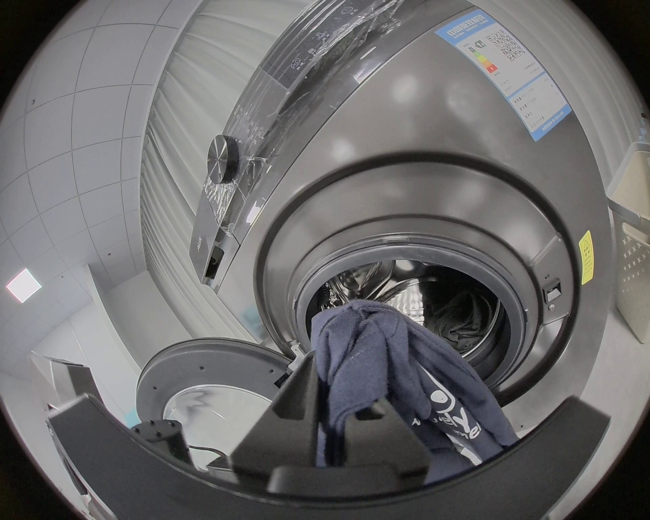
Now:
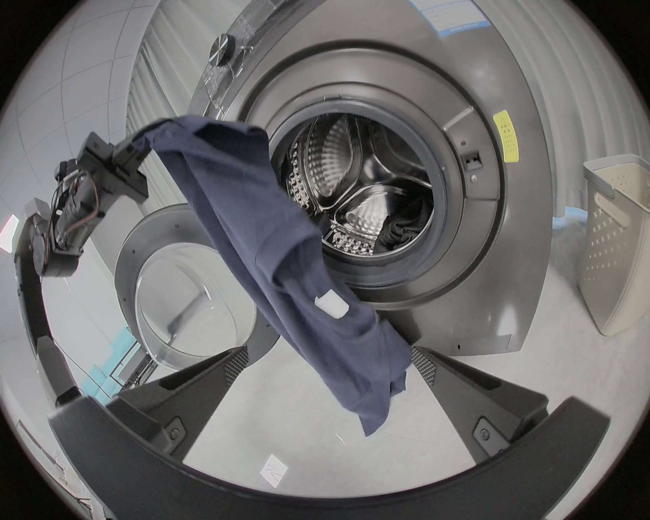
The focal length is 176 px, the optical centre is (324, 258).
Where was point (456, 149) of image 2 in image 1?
[538, 282]
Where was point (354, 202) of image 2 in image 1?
[388, 295]
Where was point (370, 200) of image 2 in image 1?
[406, 291]
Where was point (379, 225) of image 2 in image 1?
[419, 317]
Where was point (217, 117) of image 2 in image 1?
[231, 247]
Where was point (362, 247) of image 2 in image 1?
hidden
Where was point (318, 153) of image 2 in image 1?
hidden
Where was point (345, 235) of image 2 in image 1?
hidden
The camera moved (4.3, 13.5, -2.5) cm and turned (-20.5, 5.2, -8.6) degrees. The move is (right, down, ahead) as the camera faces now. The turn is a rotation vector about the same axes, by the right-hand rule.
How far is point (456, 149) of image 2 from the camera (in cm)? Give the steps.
Same point in image 1: (538, 282)
Lens distortion: too large to triangulate
Depth ~ 14.8 cm
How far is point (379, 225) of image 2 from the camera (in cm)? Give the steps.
Same point in image 1: (419, 317)
Lens distortion: too large to triangulate
Depth ~ 56.3 cm
